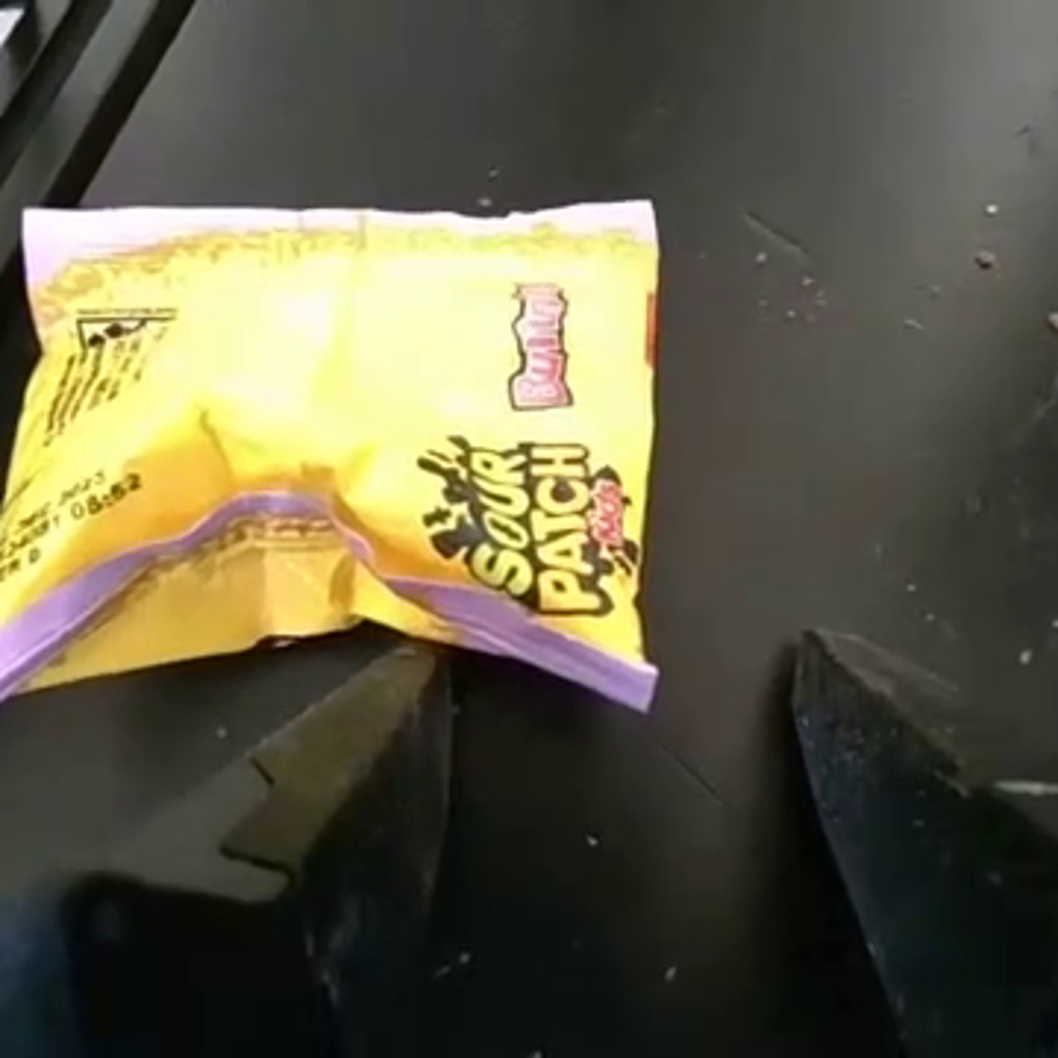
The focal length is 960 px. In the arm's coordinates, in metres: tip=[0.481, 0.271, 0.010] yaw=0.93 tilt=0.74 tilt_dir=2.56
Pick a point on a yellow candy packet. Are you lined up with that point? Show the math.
Yellow candy packet: pixel (336, 442)
Where the gripper would land if it went straight down: (623, 686)
Gap right in the image ≈ -0.032 m
Gap up in the image ≈ 0.025 m
Image right, in the arm's axes = (cos(yaw), sin(yaw)) = (cos(0.93), sin(0.93)) = (0.598, 0.802)
Image up, in the arm's axes = (-sin(yaw), cos(yaw)) = (-0.802, 0.598)
Move = gap right × image right + gap up × image up = -0.032 × (0.598, 0.802) + 0.025 × (-0.802, 0.598) = (-0.039, -0.011) m
Goal = tip + move = (0.481, 0.271) + (-0.039, -0.011) = (0.442, 0.260) m
Distance to move = √((-0.039)² + (-0.011)²) = 0.041 m
Lined up (within 0.02 m)? 0.041 ≥ 0.02, so no
